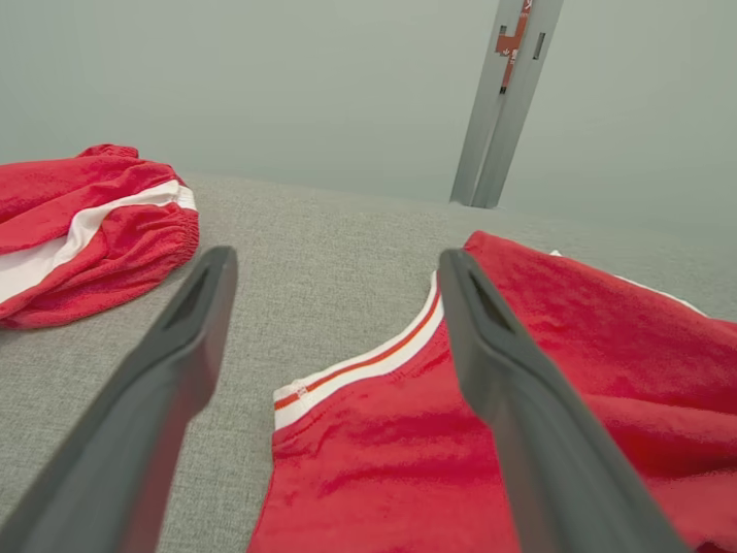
Depth of the shirt at (636,419) from the viewer?
The shirt at (636,419) lies at roughly 22.6 cm from the camera.
Looking from the camera, how much further away is point (640,115) than point (247,207)?
The extra depth of point (640,115) over point (247,207) is 31.7 cm.
depth of point (256,49)
From the viewpoint of this photo, point (256,49) is 66.5 cm away.
point (691,343) vs point (471,364), which is further away
Depth comparison of point (691,343) and point (471,364): the farther is point (691,343).
Report the depth value at point (693,149).
The camera depth at point (693,149) is 75.5 cm.
Find the distance between point (534,473) and the camera.
The depth of point (534,473) is 6.9 cm.
